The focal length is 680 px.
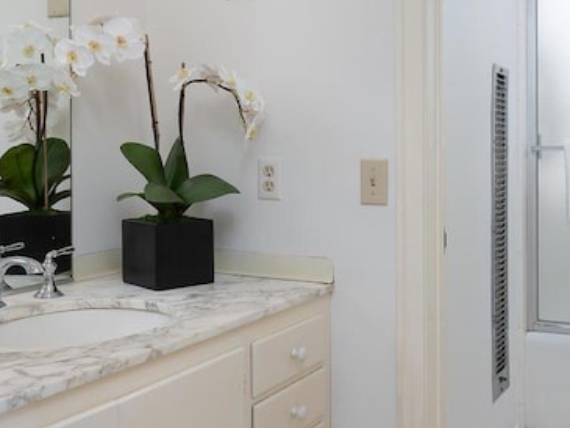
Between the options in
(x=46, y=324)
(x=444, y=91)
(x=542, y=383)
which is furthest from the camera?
(x=542, y=383)

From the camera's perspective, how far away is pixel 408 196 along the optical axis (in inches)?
63.4

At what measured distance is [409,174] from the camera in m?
1.60

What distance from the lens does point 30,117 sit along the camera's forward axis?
1663mm

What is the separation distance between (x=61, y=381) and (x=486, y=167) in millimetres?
1746

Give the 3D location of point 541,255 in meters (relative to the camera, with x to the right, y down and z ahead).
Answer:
(1.14, 0.19, 2.97)

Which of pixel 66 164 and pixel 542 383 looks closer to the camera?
pixel 66 164

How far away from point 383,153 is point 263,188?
1.15ft

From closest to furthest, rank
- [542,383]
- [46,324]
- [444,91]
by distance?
1. [46,324]
2. [444,91]
3. [542,383]

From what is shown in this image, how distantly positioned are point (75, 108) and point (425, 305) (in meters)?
1.00

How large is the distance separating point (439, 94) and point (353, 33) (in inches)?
10.2

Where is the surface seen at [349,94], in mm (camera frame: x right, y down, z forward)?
(159, -297, 1672)

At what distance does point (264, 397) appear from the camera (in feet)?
4.84

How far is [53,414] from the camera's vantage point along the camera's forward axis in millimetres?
1020

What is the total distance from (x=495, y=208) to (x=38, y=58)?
1.64 metres

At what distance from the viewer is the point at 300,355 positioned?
1594mm

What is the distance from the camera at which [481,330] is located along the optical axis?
7.67ft

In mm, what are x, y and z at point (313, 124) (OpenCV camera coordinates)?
(72, -229, 1725)

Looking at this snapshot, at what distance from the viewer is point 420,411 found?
164cm

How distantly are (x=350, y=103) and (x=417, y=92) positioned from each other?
0.58 feet

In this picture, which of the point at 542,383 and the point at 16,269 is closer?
the point at 16,269

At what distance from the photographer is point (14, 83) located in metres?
1.59

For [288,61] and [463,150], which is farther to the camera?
[463,150]
